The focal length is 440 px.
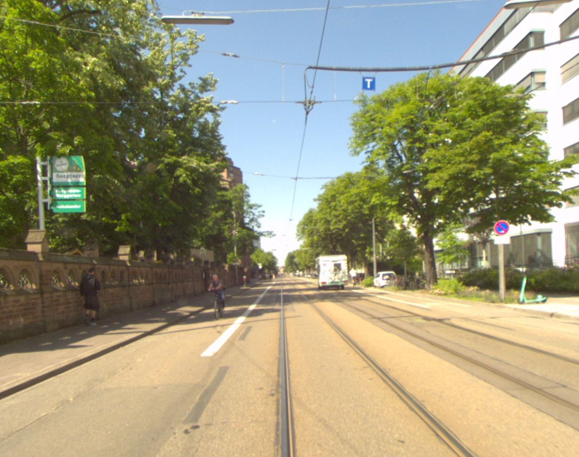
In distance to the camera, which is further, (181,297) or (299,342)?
(181,297)

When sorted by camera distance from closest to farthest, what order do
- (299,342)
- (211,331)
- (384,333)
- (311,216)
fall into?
1. (299,342)
2. (384,333)
3. (211,331)
4. (311,216)

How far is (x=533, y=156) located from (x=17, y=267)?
18717 mm

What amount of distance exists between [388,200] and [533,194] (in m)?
10.2

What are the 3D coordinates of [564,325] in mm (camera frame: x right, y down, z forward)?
(7611, 2712, 12092)

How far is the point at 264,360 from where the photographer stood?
834cm

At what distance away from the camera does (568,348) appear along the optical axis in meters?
8.44

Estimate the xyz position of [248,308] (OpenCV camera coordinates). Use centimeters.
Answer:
(-202, 402, 2167)

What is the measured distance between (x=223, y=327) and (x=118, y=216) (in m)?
21.0

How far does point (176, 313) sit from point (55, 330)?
24.1 feet

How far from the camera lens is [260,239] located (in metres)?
75.7

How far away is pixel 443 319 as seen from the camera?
14.0m

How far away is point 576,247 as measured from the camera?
107 ft

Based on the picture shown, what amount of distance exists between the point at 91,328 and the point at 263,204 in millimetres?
59338

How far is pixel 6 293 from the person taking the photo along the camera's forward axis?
10630 mm

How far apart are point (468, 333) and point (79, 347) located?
377 inches

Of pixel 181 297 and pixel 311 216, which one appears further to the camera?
pixel 311 216

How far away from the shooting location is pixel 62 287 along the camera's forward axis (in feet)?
43.4

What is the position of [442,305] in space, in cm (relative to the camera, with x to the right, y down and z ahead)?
(686, 348, 1974)

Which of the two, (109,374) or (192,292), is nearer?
(109,374)

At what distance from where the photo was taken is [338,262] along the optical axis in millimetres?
36338

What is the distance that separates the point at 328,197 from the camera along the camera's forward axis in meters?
48.7

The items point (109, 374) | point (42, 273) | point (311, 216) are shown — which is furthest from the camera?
point (311, 216)
